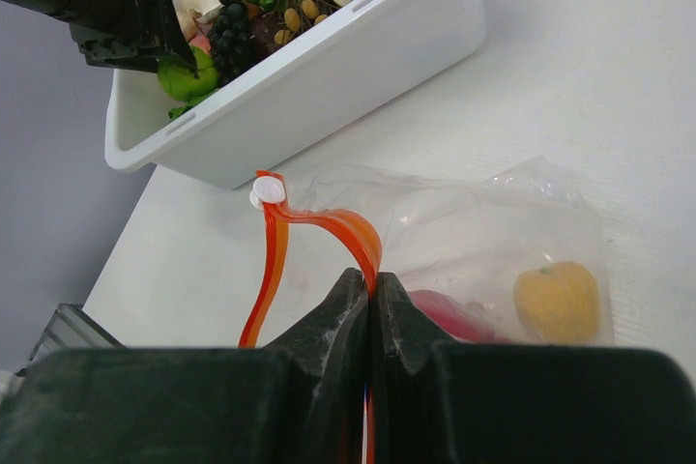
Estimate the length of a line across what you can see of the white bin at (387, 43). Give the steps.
Physical size ~ 40.5 cm
Edges: (105, 149), (483, 38)
Size in pixels = sqrt((483 - 105)**2 + (149 - 38)**2) = 394 px
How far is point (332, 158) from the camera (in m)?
0.485
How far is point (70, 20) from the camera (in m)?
0.346
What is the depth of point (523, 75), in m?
0.410
